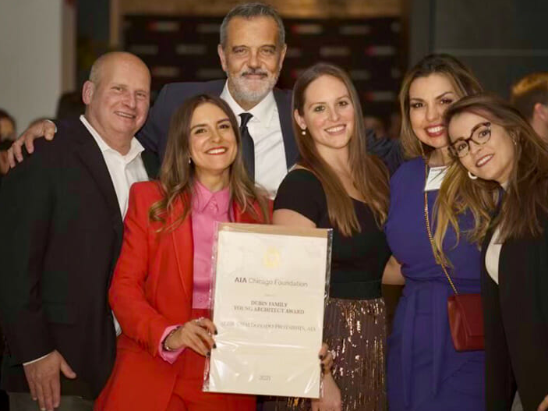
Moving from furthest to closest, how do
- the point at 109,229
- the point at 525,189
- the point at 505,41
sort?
the point at 505,41
the point at 109,229
the point at 525,189

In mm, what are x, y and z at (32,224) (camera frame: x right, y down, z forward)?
(-803, 62, 3070)

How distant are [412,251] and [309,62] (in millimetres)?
7307

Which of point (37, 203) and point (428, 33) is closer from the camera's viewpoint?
point (37, 203)

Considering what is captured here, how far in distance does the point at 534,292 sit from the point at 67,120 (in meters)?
1.79

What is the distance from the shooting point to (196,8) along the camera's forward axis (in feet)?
36.1

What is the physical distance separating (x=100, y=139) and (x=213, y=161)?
55 centimetres

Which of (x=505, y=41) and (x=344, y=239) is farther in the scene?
(x=505, y=41)

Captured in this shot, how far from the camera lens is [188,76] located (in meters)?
10.3

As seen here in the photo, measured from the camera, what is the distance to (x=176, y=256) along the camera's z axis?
295 centimetres

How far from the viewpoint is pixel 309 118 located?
321 cm

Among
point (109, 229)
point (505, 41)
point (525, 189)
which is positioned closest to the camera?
point (525, 189)

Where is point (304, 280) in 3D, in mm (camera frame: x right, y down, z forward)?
(91, 225, 2749)

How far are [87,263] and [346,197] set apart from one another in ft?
2.94

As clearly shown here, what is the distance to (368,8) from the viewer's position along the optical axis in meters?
10.8

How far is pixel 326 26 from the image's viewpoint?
1031 cm

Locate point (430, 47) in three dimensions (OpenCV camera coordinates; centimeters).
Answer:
(127, -127, 738)

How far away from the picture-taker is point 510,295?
266cm

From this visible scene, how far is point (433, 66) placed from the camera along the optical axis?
3.18 metres

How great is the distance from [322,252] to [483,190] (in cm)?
65

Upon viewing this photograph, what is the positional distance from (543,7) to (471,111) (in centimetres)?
478

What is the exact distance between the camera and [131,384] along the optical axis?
295cm

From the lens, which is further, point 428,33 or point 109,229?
point 428,33
